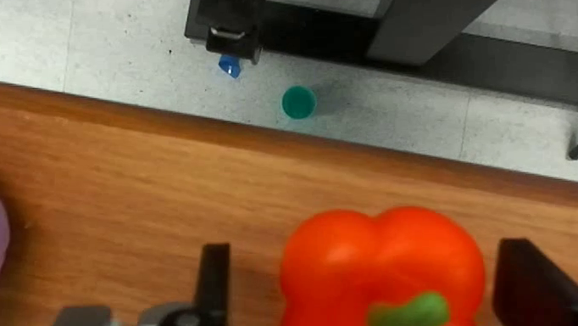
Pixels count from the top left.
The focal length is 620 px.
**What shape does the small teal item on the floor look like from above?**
Round

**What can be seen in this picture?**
A shiny red-orange pepper with a green stem is between dark gripper fingers above a wooden surface, with a pale floor, a black metal frame and a small teal object beyond.

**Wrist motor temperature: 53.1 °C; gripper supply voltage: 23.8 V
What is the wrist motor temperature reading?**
The wrist motor temperature is 53.1 °C.

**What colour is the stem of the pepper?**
Bright green

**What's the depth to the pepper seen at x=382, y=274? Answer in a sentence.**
By my estimate, the pepper seen at x=382, y=274 is 152 mm from the camera.

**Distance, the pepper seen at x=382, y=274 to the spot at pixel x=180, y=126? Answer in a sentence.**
The direct distance between the pepper seen at x=382, y=274 and the spot at pixel x=180, y=126 works out to 76 mm.

